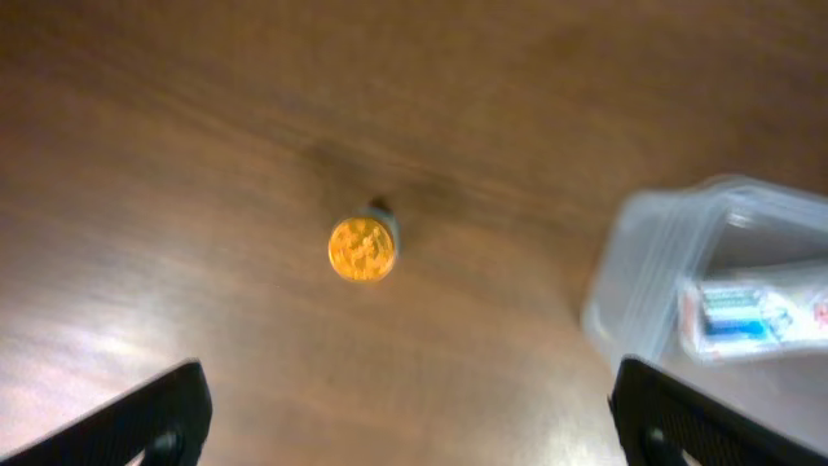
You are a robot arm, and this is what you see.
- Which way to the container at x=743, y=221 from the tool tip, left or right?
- right
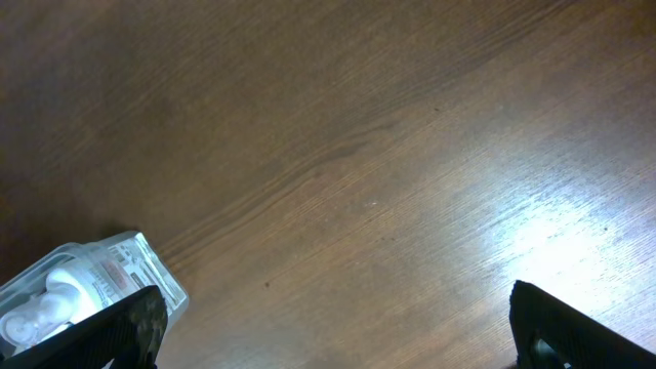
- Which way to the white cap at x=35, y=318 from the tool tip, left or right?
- left
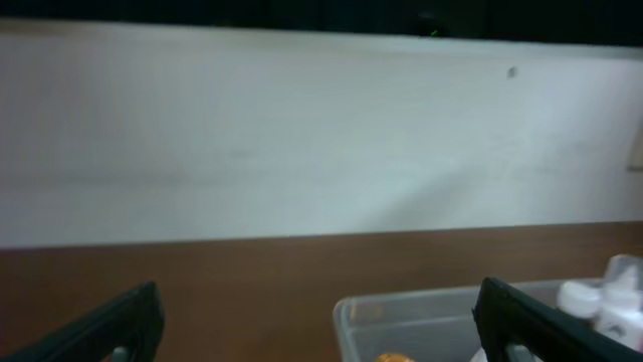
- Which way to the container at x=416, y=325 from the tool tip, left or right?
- right
